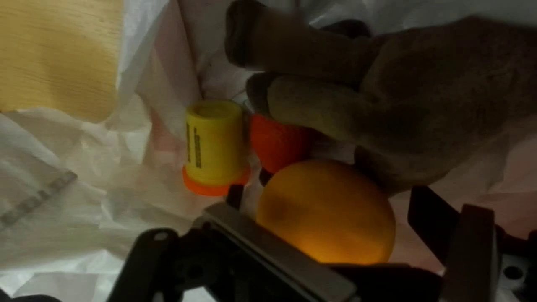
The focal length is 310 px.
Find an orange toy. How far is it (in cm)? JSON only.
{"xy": [327, 214], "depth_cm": 15.3}
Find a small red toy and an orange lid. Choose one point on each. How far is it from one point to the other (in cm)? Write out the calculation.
Small red toy: at (277, 143), depth ≈ 19.9 cm
Orange lid: at (208, 189), depth ≈ 23.1 cm
Gap across the image ≈ 6.1 cm
Depth gap = 23.1 − 19.9 = 3.2 cm
Total distance = √(gap across the image² + depth gap²) = √(6.1² + 3.2²) = 6.9 cm
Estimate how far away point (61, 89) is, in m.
0.266
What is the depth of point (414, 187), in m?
0.160
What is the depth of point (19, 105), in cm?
29.1
